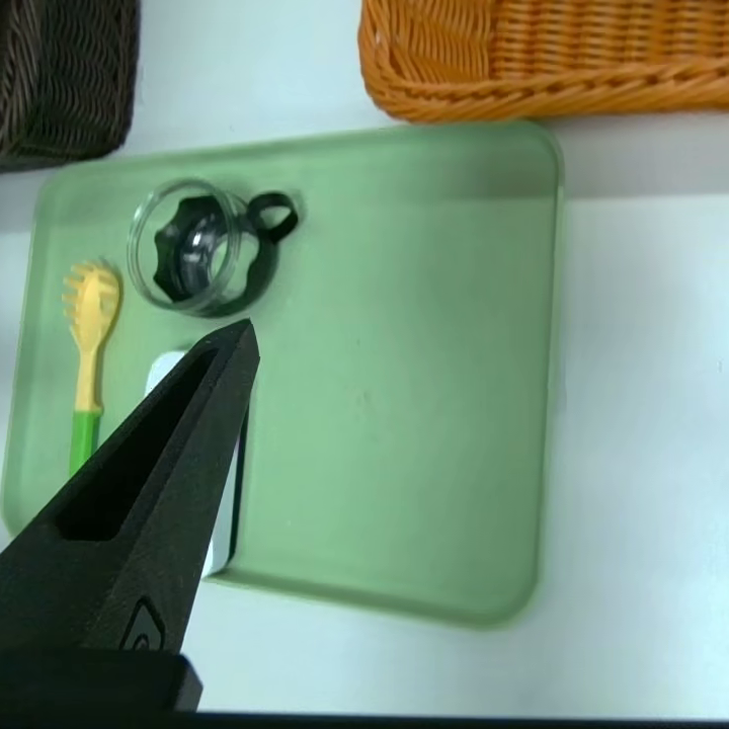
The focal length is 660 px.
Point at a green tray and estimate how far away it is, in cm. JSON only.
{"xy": [405, 312], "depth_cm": 37.3}
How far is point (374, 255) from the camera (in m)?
0.384
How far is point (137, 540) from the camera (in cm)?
7.2
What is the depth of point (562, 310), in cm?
34.3
